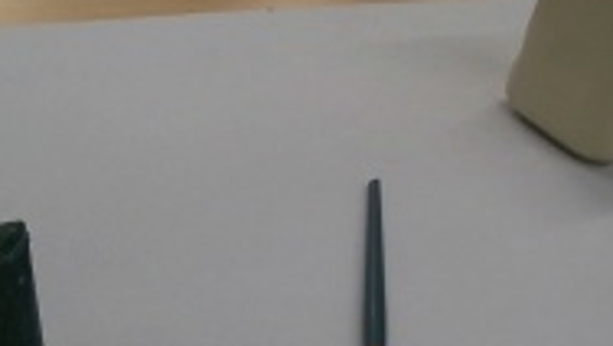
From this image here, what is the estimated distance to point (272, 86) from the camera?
37.9cm

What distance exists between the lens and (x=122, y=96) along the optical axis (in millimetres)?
339

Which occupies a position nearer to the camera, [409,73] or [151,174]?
[151,174]

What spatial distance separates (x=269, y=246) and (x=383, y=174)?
82 millimetres

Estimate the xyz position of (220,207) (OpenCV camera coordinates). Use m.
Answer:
(-0.035, 0.014, 0.286)

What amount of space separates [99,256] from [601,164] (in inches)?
10.66

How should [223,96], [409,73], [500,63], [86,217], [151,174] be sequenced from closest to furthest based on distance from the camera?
1. [86,217]
2. [151,174]
3. [223,96]
4. [409,73]
5. [500,63]

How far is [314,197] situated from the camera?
305 millimetres

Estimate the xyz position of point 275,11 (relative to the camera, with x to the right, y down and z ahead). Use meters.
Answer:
(-0.019, -0.101, 0.459)

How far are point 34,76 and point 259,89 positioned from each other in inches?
4.26

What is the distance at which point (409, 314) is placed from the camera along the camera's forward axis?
0.842ft

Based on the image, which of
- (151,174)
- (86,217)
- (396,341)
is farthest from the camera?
(151,174)

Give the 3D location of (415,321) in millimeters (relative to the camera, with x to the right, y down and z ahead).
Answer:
(40, 54, 254)

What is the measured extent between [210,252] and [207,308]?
29 mm

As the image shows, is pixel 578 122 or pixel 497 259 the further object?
pixel 578 122

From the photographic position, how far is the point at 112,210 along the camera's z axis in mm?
270

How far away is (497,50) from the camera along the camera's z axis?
0.484 meters

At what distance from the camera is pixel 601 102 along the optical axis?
36.0 centimetres

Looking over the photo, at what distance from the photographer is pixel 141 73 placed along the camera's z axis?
1.182 ft

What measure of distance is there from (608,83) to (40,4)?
0.329m

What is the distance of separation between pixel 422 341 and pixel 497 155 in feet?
0.495

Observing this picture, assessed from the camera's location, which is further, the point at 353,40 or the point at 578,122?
the point at 353,40

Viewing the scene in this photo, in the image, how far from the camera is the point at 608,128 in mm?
364
